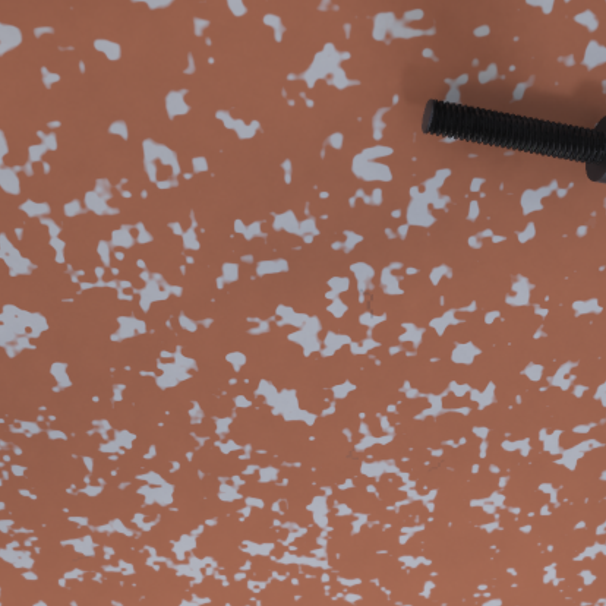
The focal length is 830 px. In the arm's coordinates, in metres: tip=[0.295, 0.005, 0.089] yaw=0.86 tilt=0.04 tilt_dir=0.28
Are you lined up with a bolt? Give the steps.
Bolt: pixel (542, 136)
Going straight down, the gripper lands at: (321, 304)
Offset right in the image ≈ 0.038 m
Offset up in the image ≈ 0.038 m
Image right, in the arm's axes = (cos(yaw), sin(yaw)) = (cos(0.86), sin(0.86)) = (0.652, 0.758)
Image up, in the arm's axes = (-sin(yaw), cos(yaw)) = (-0.758, 0.652)
Move = offset right × image right + offset up × image up = 0.038 × (0.652, 0.758) + 0.038 × (-0.758, 0.652) = (-0.004, 0.054) m
Target = tip + move = (0.295, 0.005) + (-0.004, 0.054) = (0.291, 0.059) m
Distance to move = √((-0.004)² + 0.054²) = 0.054 m
Lined up (within 0.02 m)? 0.054 ≥ 0.02, so no
